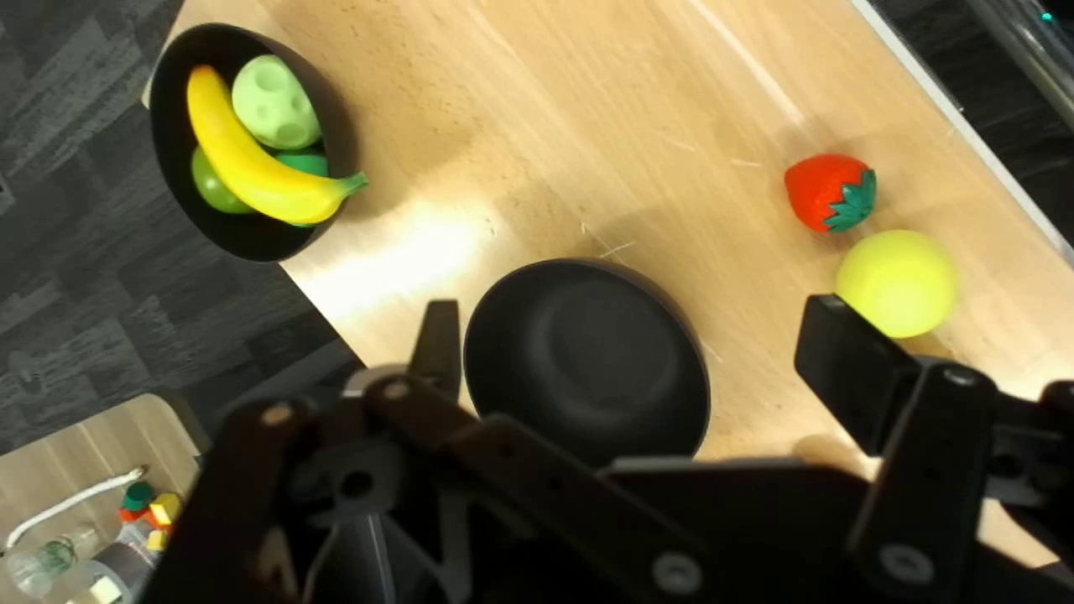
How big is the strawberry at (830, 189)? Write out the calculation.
Real span ≈ 4.2 cm
Edges: (830, 153), (830, 232)
Span in pixels = 232 - 153 = 79 px
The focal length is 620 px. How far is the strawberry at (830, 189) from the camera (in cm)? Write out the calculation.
Depth = focal length * real span / span in pixels = 620 * 4.2 / 79 = 33.0 cm
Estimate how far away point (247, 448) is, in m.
0.094
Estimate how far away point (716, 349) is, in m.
0.416
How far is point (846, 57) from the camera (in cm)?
34.9
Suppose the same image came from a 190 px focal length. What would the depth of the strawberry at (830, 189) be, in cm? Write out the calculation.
Depth = focal length * real span / span in pixels = 190 * 4.2 / 79 = 10.1 cm
